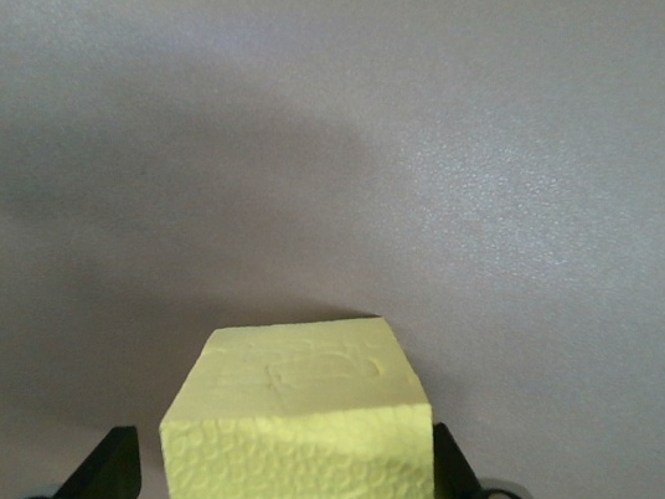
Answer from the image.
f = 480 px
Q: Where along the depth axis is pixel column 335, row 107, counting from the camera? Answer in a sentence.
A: I'd estimate 15.0 cm.
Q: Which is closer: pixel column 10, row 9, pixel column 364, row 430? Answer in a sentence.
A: Pixel column 364, row 430 is closest.
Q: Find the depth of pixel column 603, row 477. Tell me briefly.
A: Roughly 17.6 cm.
